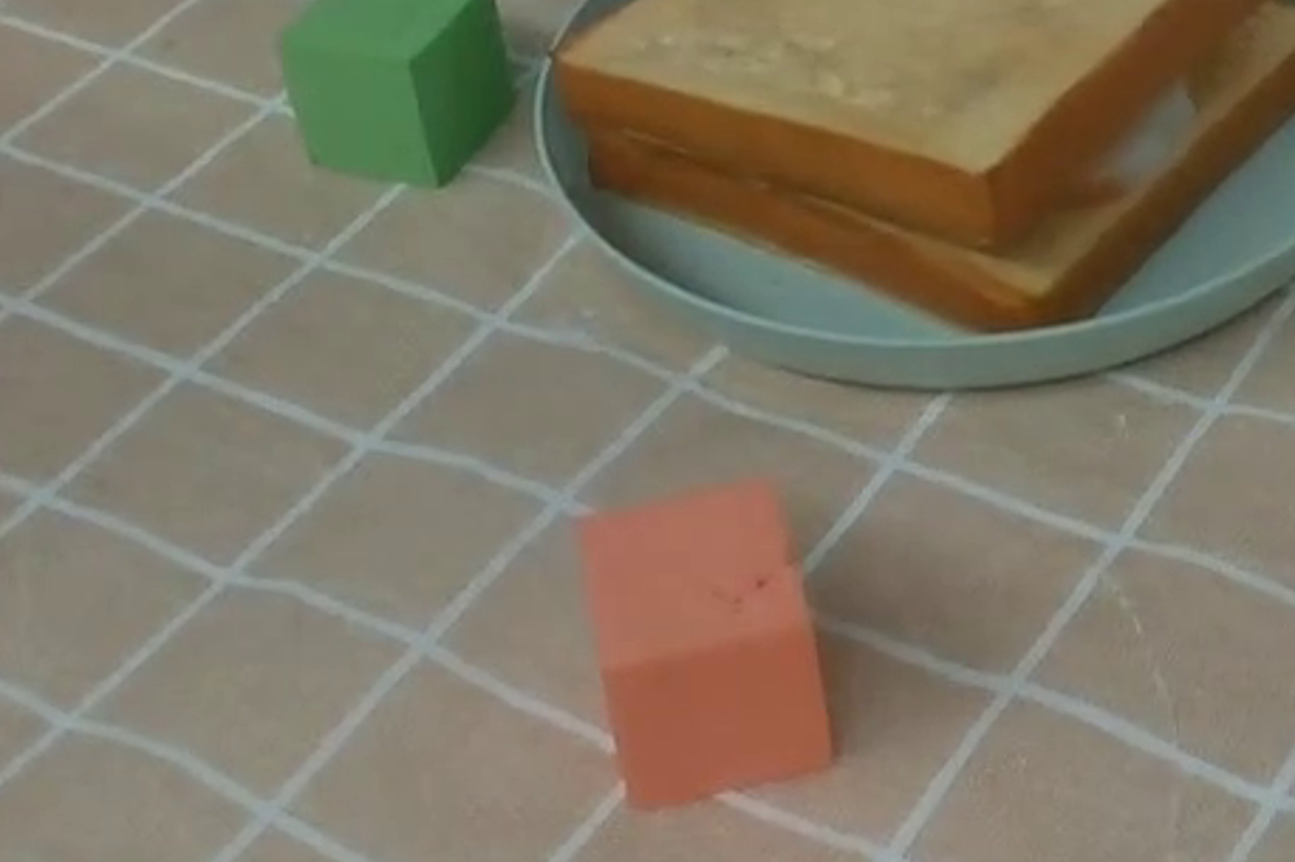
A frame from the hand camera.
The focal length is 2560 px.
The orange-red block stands 3.4 centimetres high.
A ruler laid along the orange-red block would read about 4.8 centimetres.
